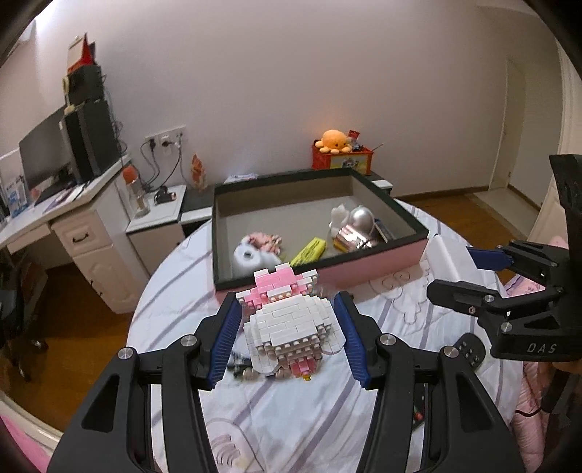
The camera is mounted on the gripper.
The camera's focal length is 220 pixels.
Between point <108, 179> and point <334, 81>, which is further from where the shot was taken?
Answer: Point <334, 81>, it's more distant.
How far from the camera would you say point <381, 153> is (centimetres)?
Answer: It's 147.2 cm away.
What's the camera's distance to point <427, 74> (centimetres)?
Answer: Around 111.3 cm.
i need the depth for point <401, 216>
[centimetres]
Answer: About 31.6 cm from the camera.
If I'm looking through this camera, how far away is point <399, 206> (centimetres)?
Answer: 31.7 cm, roughly.
